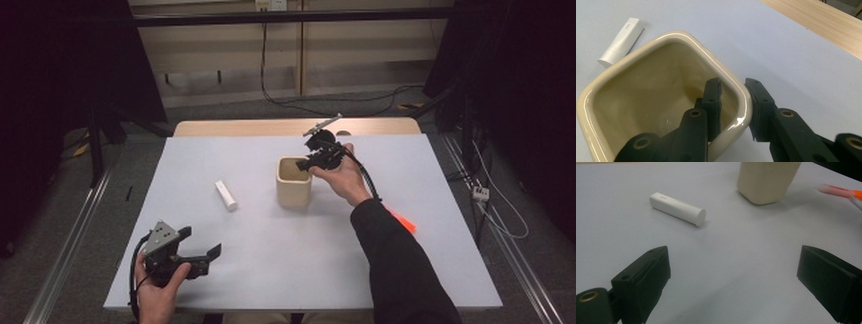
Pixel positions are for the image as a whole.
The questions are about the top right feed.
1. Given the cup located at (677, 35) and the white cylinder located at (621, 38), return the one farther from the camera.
The white cylinder
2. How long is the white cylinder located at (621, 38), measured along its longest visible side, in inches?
3.5 in
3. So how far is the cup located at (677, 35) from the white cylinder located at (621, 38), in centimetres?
16.3 cm
